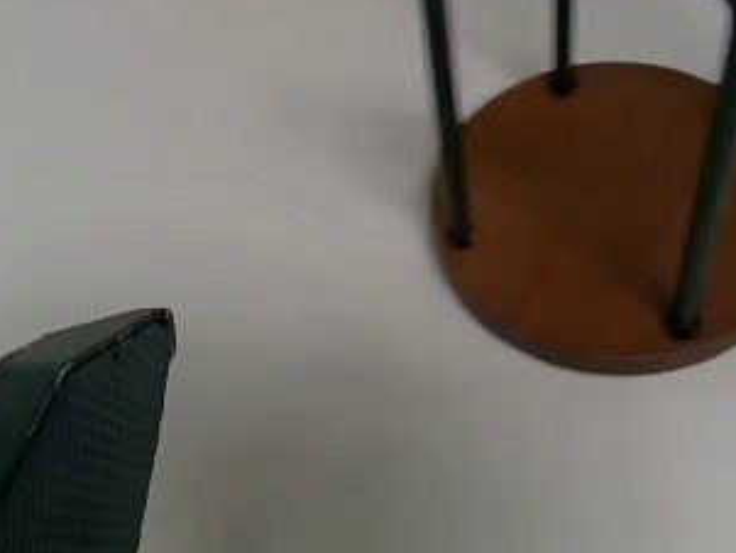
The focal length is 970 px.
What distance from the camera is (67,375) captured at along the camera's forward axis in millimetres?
77

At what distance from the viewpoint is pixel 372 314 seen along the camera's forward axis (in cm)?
26.6

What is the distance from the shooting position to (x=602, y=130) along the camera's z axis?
28.1 centimetres

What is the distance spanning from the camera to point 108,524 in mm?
83

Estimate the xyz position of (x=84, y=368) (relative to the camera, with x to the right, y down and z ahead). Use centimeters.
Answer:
(-2.3, 0.8, 8.0)

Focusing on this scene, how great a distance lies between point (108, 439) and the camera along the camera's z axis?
0.084 m

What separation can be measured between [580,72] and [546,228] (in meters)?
0.058

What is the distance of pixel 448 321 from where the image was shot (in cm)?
26.2

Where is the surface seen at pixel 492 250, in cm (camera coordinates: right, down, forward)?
(3.4, -0.7, 26.6)

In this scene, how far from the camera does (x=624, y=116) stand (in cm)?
28.2

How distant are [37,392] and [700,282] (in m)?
0.181

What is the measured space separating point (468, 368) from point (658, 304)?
0.169ft

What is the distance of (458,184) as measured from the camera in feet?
0.824

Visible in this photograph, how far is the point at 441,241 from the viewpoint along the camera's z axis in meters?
0.272

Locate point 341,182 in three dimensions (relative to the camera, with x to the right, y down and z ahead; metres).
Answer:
(-0.008, -0.029, 0.294)
